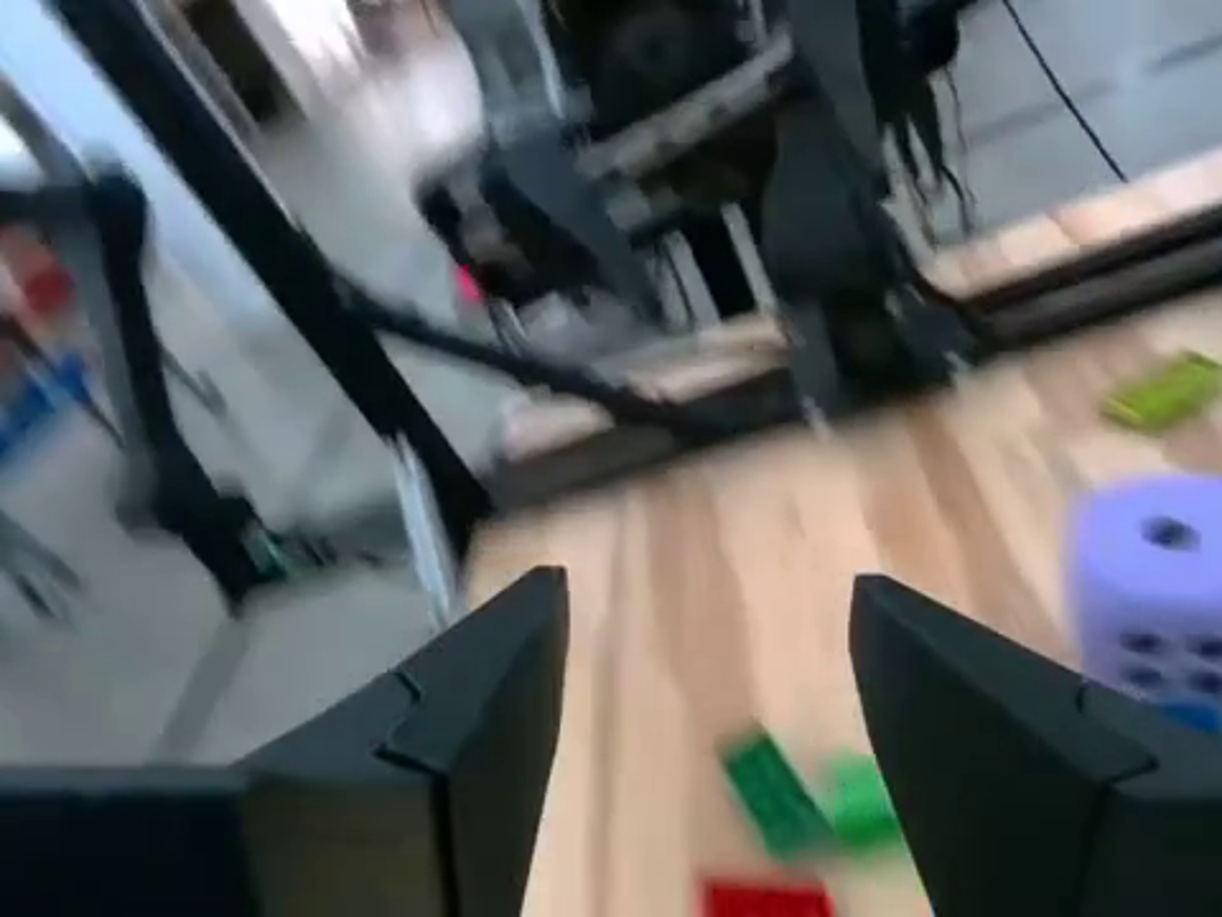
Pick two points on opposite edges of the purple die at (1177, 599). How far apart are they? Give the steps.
Real size ≈ 10.4 cm
Edge pixels: (1177, 475), (1177, 704)
Size in pixels = 704 - 475 = 229 px
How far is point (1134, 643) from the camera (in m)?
0.365
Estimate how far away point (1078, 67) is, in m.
2.780
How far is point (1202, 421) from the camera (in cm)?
49.7
